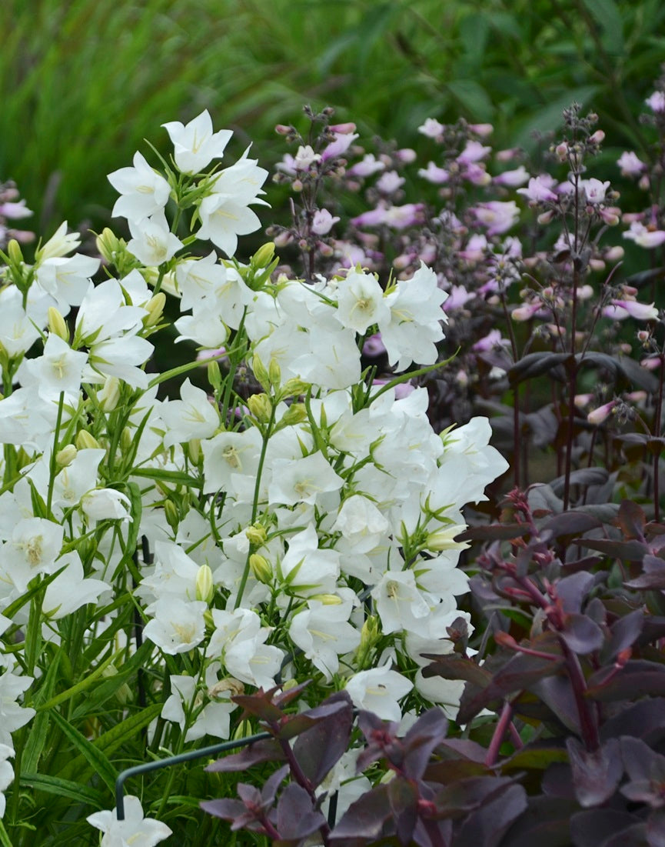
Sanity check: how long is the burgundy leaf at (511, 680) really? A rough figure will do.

approx. 6 cm

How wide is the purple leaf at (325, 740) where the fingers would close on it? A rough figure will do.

approx. 2 cm

